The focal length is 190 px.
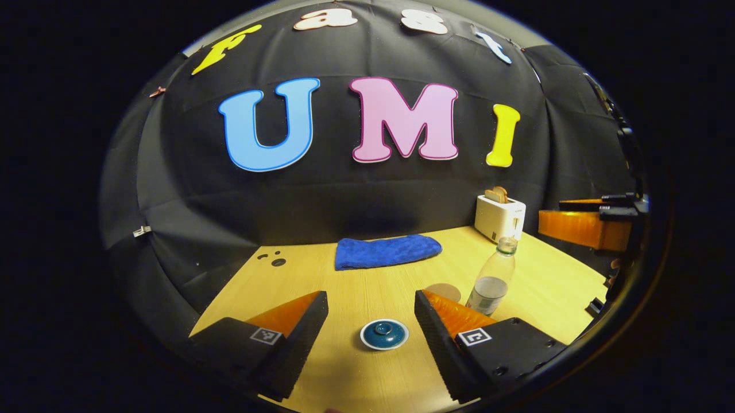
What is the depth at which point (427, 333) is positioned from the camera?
0.096 metres

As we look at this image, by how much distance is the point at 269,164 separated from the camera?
471 mm

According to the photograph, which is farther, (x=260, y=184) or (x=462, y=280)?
(x=260, y=184)

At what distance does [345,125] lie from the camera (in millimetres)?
477

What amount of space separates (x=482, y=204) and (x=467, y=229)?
15.1 cm

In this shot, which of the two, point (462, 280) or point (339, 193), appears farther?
point (339, 193)

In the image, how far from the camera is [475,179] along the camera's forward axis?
62.1 centimetres

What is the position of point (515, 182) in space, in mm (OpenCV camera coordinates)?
(639, -142, 635)

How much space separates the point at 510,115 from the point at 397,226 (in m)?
0.717

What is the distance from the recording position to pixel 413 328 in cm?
29.0

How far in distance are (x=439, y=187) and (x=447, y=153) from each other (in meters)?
0.139

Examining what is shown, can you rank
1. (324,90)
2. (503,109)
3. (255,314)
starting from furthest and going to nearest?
(503,109)
(324,90)
(255,314)

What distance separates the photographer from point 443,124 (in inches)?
19.99

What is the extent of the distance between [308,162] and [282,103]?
226 millimetres

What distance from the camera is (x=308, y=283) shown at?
466 millimetres

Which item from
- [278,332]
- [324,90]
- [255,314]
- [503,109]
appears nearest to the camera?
[278,332]

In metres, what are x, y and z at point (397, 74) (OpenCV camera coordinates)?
(0.078, -0.476, 0.416)

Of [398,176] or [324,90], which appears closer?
[324,90]

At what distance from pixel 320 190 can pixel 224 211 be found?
38.3 cm

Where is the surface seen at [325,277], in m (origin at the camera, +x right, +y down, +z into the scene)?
(-0.135, 0.219, 0.497)

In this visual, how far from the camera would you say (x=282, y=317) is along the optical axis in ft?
0.301

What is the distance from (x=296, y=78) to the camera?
373 mm

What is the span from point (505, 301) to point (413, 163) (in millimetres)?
522
